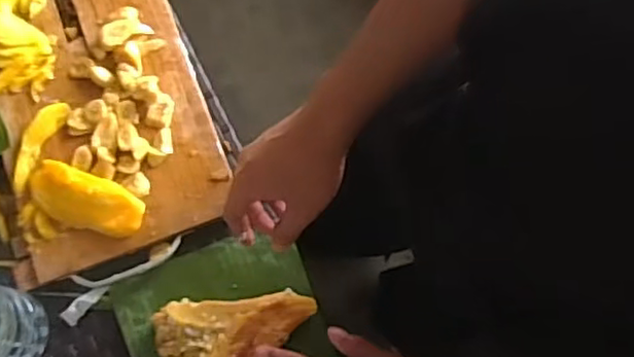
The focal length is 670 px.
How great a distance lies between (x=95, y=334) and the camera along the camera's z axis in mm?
596

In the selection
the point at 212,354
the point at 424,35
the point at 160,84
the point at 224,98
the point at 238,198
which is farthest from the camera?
the point at 224,98

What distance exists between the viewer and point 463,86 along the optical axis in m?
0.464

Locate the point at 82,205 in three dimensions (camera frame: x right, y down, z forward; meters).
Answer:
(-0.212, 0.024, 0.587)

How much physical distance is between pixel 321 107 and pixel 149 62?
246 mm

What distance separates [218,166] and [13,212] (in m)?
0.198

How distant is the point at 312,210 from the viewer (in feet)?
1.616

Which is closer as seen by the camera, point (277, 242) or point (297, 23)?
point (277, 242)

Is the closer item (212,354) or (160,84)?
(212,354)

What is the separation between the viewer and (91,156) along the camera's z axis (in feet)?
1.995

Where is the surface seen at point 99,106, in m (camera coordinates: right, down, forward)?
(-0.207, -0.069, 0.619)

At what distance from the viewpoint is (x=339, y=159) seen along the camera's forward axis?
18.73 inches

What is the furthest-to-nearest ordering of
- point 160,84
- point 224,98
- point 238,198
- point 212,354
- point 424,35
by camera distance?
point 224,98, point 160,84, point 212,354, point 238,198, point 424,35

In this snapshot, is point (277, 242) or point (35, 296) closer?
point (277, 242)

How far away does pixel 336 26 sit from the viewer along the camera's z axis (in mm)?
1435

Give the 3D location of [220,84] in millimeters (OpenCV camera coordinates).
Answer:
(-202, -197, 1393)

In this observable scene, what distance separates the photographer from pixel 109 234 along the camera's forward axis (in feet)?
1.937

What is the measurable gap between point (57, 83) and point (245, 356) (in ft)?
1.037

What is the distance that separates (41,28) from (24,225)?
198 mm

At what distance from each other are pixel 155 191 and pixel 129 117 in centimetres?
7.8

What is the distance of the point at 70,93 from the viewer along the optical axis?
62.8cm

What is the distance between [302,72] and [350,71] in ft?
3.179

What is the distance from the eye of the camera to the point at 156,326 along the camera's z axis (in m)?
0.586
